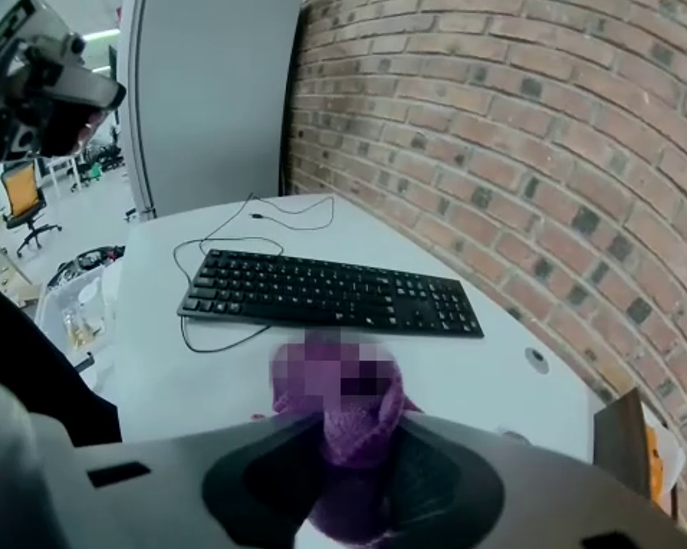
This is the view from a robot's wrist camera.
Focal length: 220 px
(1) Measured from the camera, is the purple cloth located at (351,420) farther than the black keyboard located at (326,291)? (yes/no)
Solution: no
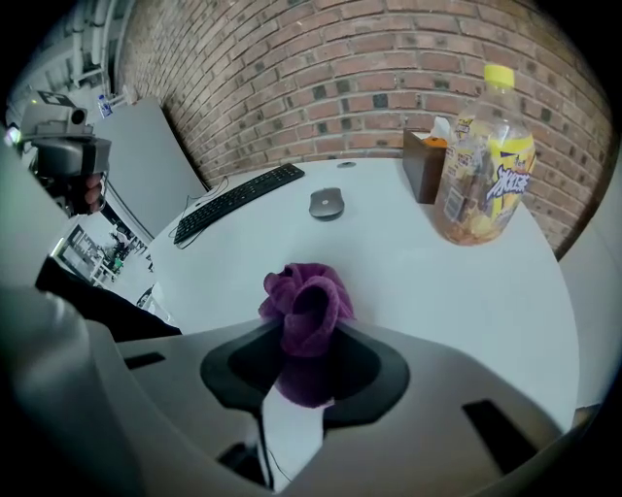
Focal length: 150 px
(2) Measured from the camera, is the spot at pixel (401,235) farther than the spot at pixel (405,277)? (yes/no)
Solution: yes
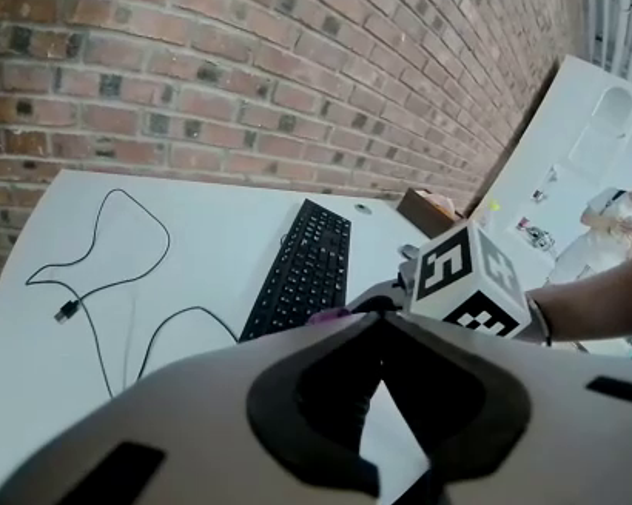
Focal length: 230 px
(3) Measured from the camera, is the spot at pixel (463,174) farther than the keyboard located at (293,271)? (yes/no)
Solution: yes
